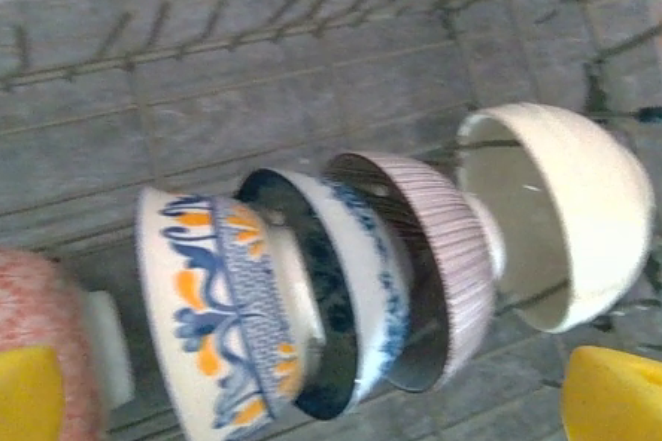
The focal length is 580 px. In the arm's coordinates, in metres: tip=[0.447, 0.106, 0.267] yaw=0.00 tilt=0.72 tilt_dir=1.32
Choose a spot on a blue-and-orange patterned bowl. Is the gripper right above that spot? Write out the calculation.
Blue-and-orange patterned bowl: at (228, 350)
Going straight down, the gripper lands at: (241, 333)
Error right in the image: about -0.004 m
Error up in the image: about -0.006 m
Image right, in the arm's axes = (cos(yaw), sin(yaw)) = (cos(0.00), sin(0.00)) = (1.000, 0.000)
Image up, in the arm's axes = (-sin(yaw), cos(yaw)) = (0.000, 1.000)
Move = error right * image right + error up * image up = -0.004 * (1.000, 0.000) + (-0.006) * (0.000, 1.000) = (-0.004, -0.006) m
New position = tip + move = (0.447, 0.106) + (-0.004, -0.006) = (0.443, 0.100) m
Distance to move = sqrt((-0.004)^2 + (-0.006)^2) = 0.007 m
Lined up (within 0.02 m)? 0.007 < 0.02, so yes
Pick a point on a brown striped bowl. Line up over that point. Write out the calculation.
Brown striped bowl: at (442, 228)
Going straight down, the gripper lands at: (241, 333)
Error right in the image: about 0.076 m
Error up in the image: about 0.039 m
Image right, in the arm's axes = (cos(yaw), sin(yaw)) = (cos(0.00), sin(0.00)) = (1.000, 0.000)
Image up, in the arm's axes = (-sin(yaw), cos(yaw)) = (0.000, 1.000)
Move = error right * image right + error up * image up = 0.076 * (1.000, 0.000) + 0.039 * (0.000, 1.000) = (0.076, 0.039) m
New position = tip + move = (0.447, 0.106) + (0.076, 0.039) = (0.523, 0.145) m
Distance to move = sqrt(0.076^2 + 0.039^2) = 0.085 m
Already lined up (within 0.02 m)? 0.085 >= 0.02, so no
